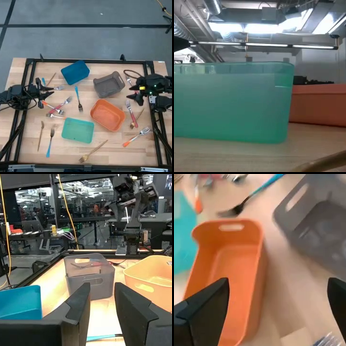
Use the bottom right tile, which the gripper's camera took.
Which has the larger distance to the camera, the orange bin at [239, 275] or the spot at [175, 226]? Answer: Looks like the spot at [175, 226].
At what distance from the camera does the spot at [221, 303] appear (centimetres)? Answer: About 9.0 centimetres.
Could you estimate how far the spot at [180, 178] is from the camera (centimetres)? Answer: The spot at [180, 178] sits about 55.1 centimetres away.
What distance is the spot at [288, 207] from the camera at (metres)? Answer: It's roughly 0.380 metres from the lens.
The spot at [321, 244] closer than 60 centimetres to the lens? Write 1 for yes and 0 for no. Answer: 1
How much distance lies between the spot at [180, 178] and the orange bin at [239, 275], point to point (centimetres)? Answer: About 40.8 centimetres apart.
